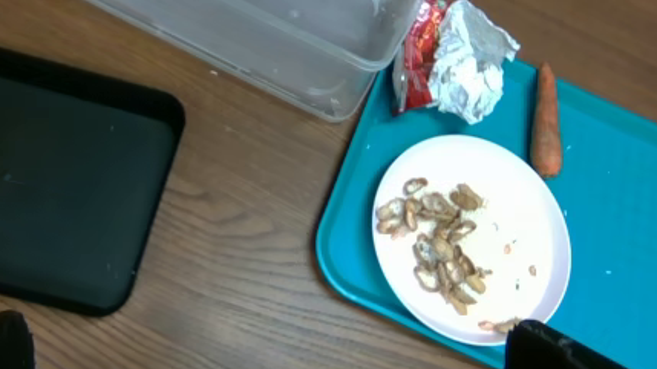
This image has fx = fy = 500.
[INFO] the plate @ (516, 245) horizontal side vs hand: Right
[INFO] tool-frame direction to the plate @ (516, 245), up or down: Down
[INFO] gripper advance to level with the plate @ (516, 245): 0.30 m
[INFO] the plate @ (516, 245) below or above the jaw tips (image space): Above
